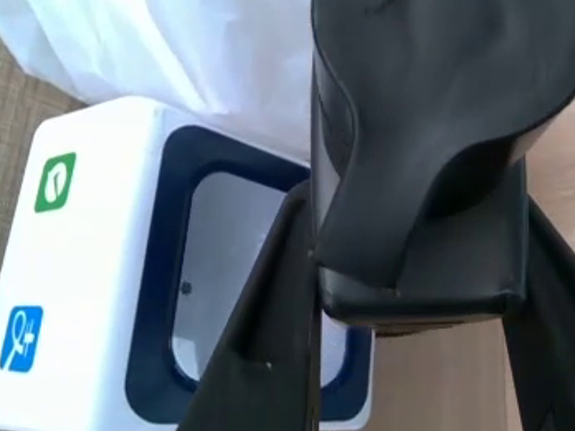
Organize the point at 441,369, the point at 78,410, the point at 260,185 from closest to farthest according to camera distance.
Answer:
the point at 78,410
the point at 260,185
the point at 441,369

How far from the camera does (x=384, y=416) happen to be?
310mm

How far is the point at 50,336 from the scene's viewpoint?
14.8 centimetres

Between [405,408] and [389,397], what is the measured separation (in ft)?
0.07

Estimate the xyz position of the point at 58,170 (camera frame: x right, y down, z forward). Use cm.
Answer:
(-6.8, -1.3, 16.9)

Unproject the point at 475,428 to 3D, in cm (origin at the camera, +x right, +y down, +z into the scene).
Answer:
(14.3, 16.4, 39.0)

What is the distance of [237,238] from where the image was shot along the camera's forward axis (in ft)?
0.56

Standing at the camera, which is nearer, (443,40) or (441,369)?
(443,40)

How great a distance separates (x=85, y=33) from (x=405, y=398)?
272 millimetres

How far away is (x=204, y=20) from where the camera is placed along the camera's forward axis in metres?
0.15

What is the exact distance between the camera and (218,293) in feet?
0.53

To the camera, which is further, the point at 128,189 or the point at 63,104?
the point at 63,104

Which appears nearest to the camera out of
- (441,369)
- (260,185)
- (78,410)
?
(78,410)

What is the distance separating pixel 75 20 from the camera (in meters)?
0.16

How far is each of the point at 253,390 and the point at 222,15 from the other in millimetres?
106

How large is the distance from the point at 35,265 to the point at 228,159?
0.06m

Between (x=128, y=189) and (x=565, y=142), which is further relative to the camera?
(x=565, y=142)

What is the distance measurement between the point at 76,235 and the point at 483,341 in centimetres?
35.7

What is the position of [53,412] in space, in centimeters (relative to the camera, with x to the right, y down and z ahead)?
(-5.8, 4.9, 13.8)

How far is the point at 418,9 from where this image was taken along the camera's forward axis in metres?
0.06

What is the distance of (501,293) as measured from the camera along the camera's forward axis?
3.06 inches

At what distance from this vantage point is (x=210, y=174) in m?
0.17

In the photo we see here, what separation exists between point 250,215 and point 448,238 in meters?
0.10
